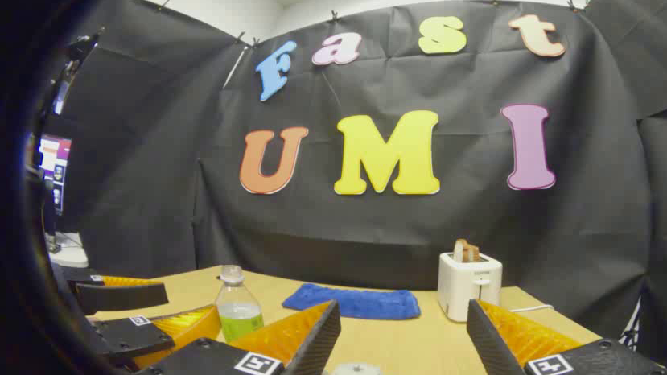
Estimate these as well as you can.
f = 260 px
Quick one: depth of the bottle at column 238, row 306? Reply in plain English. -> Maybe 10.4in.
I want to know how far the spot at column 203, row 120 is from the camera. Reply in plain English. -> The depth is 47.4in.
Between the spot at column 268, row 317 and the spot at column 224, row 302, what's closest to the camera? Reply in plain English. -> the spot at column 224, row 302
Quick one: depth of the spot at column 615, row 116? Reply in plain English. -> It's 16.4in away.
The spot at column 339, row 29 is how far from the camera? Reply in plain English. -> Around 44.2in.
